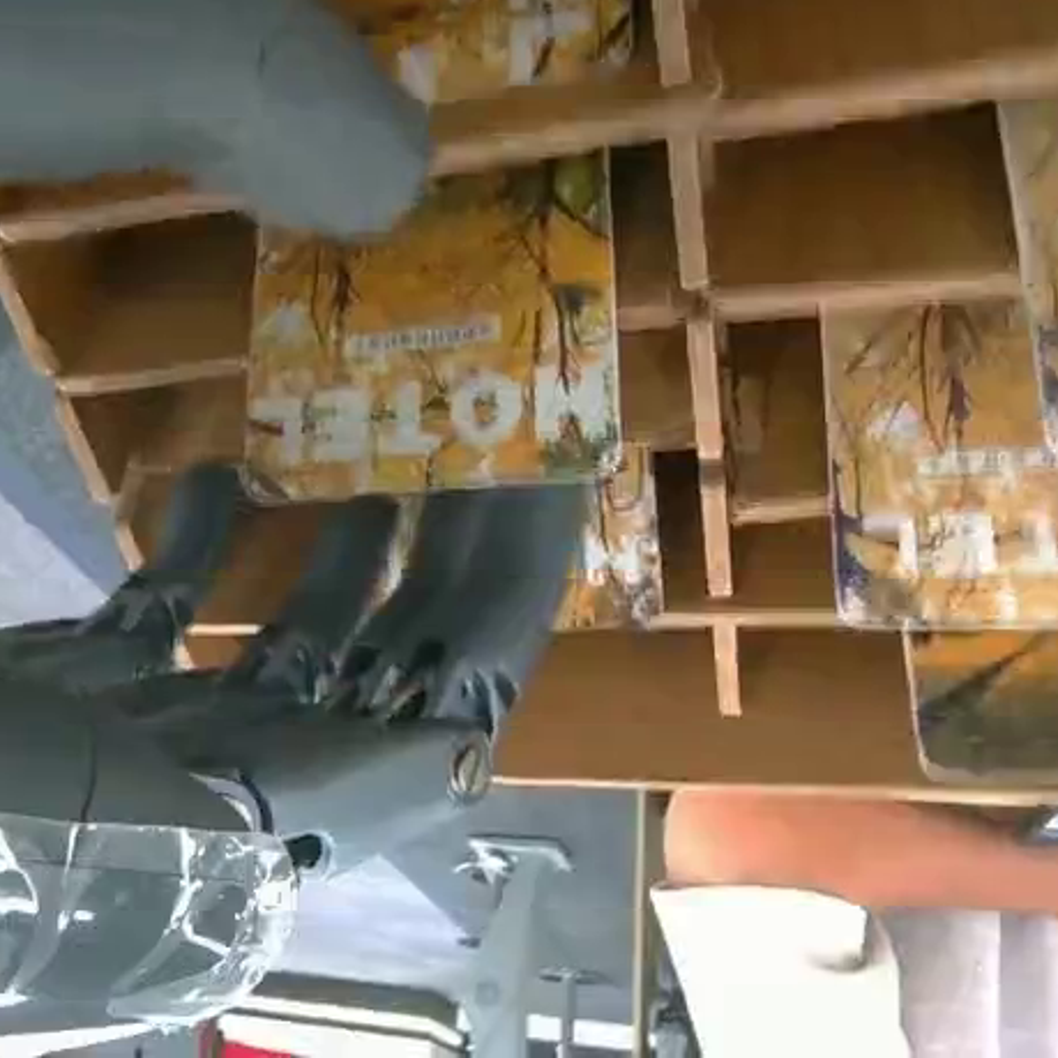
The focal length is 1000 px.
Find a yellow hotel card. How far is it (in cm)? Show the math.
Pixel: (436, 346)
Edges: (250, 345), (613, 317)
Apparent size = √((613 − 250)² + (345 − 317)²) = 364 px
True size ≈ 5.3 cm
Depth = focal length × true size ÷ apparent size = 1000 × 5.3 ÷ 364 = 14.6 cm
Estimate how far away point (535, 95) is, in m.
0.124
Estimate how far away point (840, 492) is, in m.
0.138
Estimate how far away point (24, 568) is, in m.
2.106
